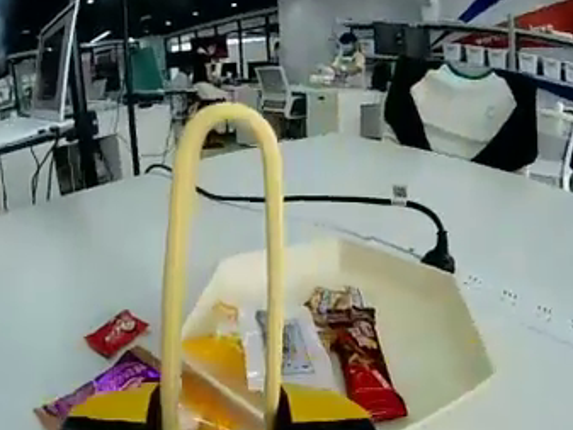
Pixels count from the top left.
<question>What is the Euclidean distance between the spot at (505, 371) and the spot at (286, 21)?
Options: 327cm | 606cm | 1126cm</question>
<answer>606cm</answer>
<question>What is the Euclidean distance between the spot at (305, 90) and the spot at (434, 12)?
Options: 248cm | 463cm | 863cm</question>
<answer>248cm</answer>
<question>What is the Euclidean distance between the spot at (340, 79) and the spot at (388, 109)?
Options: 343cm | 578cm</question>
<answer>343cm</answer>
